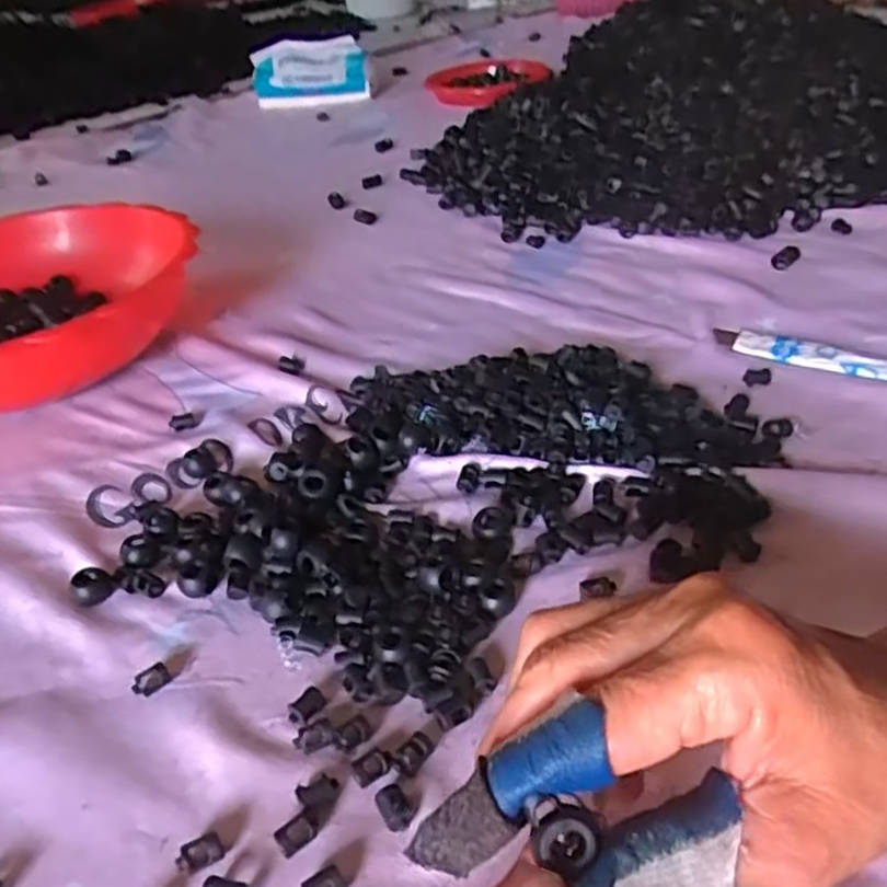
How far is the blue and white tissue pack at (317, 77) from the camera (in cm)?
108.8
